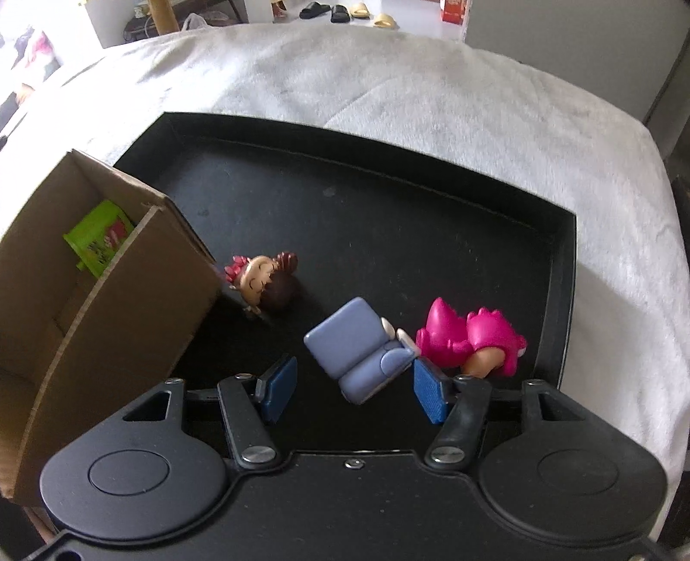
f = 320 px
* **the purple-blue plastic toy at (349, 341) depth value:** 15.3 cm
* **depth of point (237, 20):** 116.9 cm
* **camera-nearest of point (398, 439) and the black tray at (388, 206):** point (398, 439)
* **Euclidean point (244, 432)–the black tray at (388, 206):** 20.0 cm
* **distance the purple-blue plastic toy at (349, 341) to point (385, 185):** 14.1 cm
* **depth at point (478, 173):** 20.8 cm
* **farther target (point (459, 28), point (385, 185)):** point (459, 28)
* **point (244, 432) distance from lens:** 6.5 cm
